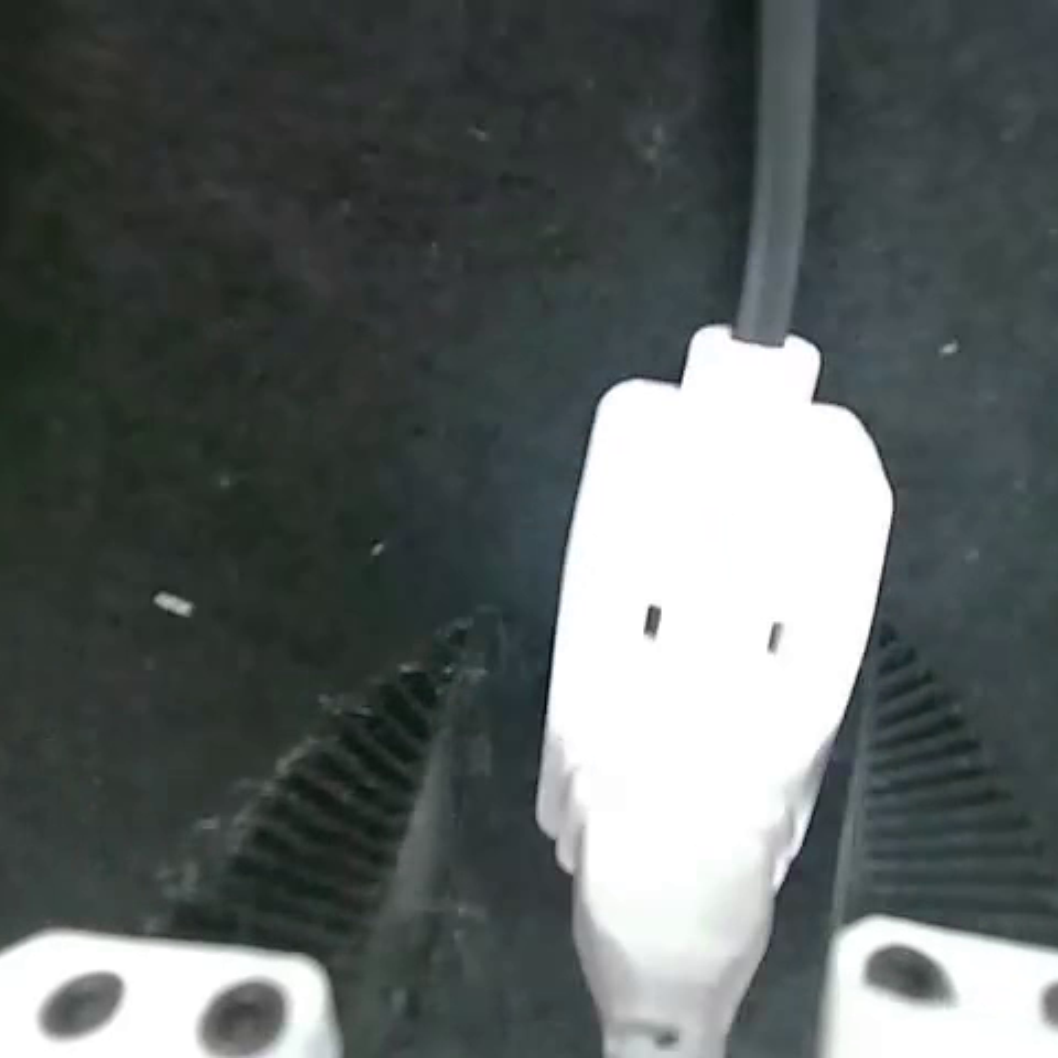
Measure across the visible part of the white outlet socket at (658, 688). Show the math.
Real size ≈ 3.0 cm
Endpoints: (553, 667), (838, 724)
Size in pixels = √((838 − 553)² + (724 − 667)²) = 291 px
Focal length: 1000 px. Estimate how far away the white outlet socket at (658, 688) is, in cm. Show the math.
Distance from the camera = focal length × real size ÷ size in pixels = 1000 × 3.0 ÷ 291 = 10.3 cm
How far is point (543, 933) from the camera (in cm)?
14.2
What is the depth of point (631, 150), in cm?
9.7
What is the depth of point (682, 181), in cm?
9.8
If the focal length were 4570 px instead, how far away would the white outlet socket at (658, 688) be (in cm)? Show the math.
Distance from the camera = focal length × real size ÷ size in pixels = 4570 × 3.0 ÷ 291 = 47.1 cm
